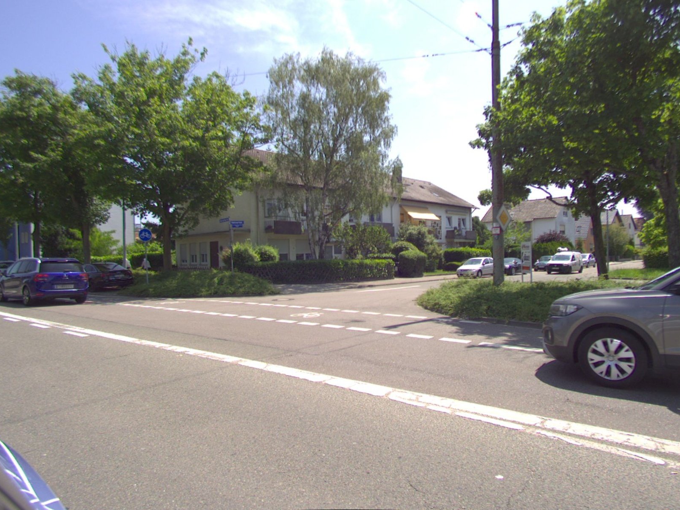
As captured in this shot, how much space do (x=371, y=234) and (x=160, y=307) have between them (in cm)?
1629

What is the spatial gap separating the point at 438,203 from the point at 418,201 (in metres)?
3.92

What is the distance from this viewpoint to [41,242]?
41.2 meters

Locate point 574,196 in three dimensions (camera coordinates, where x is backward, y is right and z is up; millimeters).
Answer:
(-19104, 10735, 2602)

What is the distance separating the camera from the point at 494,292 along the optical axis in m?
11.3

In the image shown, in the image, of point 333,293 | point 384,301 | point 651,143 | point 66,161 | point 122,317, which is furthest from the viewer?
point 66,161

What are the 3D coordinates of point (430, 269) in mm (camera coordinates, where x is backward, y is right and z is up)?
(-34250, 7345, -1158)

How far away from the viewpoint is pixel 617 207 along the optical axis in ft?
56.2

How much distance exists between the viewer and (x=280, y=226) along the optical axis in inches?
1137

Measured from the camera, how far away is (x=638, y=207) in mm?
17293

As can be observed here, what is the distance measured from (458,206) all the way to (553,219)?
84.9 feet

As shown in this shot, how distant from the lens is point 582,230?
74.7m

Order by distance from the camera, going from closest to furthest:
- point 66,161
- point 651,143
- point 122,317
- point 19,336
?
point 19,336, point 651,143, point 122,317, point 66,161

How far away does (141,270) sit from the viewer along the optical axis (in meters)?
30.2

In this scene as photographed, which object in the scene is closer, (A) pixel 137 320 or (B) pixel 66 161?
(A) pixel 137 320

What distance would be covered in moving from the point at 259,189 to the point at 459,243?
26830mm

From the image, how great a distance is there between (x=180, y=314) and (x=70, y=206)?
73.3ft

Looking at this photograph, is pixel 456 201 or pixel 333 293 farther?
pixel 456 201

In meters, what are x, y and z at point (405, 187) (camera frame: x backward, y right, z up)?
(-24.60, 3.81, 3.85)

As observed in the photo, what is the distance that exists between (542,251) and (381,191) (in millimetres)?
30613

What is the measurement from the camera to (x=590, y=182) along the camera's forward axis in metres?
17.0

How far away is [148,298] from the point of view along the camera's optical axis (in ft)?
61.6

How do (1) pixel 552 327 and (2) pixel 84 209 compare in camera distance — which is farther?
(2) pixel 84 209
